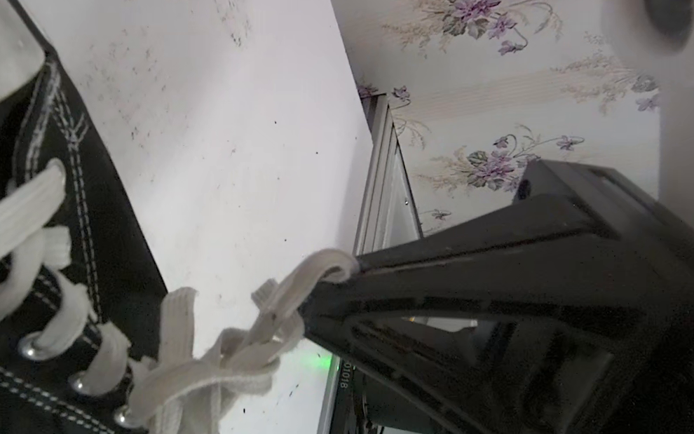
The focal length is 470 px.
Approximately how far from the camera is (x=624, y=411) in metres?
0.141

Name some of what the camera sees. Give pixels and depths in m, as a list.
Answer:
- loose knot (200, 378): 0.106 m

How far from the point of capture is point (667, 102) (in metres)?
0.143

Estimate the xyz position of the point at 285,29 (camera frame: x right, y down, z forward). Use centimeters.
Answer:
(-4.4, -12.2, 32.3)

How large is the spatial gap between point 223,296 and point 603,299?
0.161 metres

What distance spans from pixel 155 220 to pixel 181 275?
0.029 metres

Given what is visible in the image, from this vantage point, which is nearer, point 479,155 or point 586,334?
point 586,334

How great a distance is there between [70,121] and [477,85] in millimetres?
542

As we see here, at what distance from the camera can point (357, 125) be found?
480 millimetres

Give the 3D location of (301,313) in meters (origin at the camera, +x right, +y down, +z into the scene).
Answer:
(-0.015, 0.027, 0.144)

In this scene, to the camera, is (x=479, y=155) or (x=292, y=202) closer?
(x=292, y=202)

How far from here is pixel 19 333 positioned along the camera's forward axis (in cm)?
9.1

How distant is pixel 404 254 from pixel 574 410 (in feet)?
0.180

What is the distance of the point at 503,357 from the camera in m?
0.155

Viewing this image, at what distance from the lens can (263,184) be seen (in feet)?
0.931

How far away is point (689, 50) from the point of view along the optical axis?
0.113m

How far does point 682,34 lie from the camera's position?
11.7 centimetres

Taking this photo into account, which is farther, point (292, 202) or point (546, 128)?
point (546, 128)
